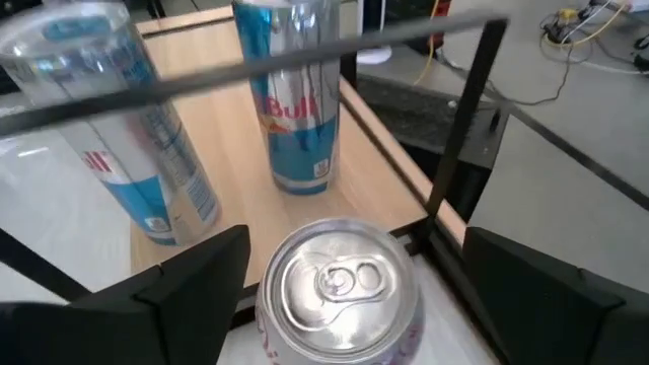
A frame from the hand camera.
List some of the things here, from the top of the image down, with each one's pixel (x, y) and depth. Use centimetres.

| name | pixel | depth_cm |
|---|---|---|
| Red Bull can | [297, 111] | 18.1 |
| Red Bull can | [145, 157] | 16.2 |
| black metal frame | [429, 236] | 24.7 |

